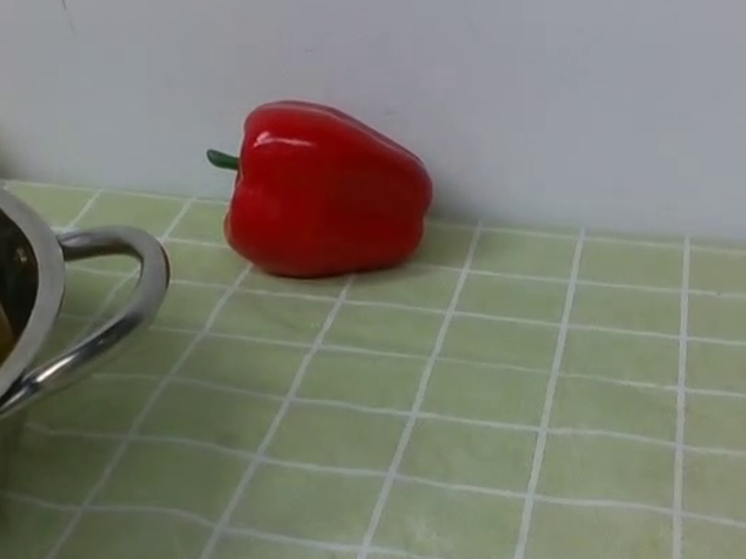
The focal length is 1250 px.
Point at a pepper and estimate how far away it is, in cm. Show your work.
Position in the image: (330, 199)
Edges: (232, 199), (425, 171)
Size in pixels = √((425 - 232)² + (199 - 171)²) = 195 px
Real size ≈ 8.7 cm
Distance = focal length · real size / size in pixels = 1250 · 8.7 / 195 = 55.8 cm
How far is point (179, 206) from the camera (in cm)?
62.5
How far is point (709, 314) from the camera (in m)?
0.530
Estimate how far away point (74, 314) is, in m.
0.531
